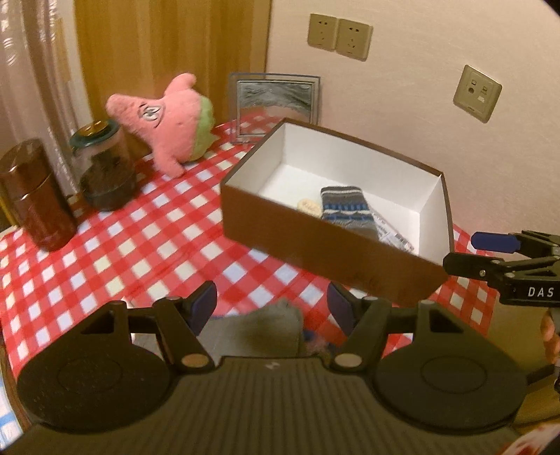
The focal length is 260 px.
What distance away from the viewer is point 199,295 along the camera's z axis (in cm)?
11.6

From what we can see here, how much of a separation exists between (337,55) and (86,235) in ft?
2.190

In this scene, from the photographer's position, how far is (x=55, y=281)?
32.7cm

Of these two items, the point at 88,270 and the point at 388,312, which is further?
the point at 88,270

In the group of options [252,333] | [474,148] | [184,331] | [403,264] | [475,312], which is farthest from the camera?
[474,148]

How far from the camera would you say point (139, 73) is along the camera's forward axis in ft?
1.410

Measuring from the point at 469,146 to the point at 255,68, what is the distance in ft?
1.930

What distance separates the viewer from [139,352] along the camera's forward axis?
59 mm

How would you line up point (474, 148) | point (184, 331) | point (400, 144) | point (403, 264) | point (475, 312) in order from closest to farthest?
point (184, 331), point (403, 264), point (475, 312), point (474, 148), point (400, 144)

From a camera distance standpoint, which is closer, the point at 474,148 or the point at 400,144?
the point at 474,148

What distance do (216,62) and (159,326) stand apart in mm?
654

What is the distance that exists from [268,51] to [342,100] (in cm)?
27.4

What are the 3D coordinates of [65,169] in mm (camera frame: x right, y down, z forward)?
(-1075, -280, 1021)

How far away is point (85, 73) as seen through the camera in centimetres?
34.0

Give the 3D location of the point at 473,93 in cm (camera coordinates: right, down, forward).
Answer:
(38.2, -24.7, 33.7)

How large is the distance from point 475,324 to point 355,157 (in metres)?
0.399

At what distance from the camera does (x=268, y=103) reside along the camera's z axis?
573 millimetres

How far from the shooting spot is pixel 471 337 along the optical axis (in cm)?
5.8

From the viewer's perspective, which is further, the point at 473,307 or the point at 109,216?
the point at 109,216

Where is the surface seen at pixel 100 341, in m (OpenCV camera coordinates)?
(-0.052, 0.035, 0.060)

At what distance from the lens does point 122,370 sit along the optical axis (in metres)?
0.050

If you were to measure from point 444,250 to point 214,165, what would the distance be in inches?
18.95

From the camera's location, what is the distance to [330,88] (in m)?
0.581
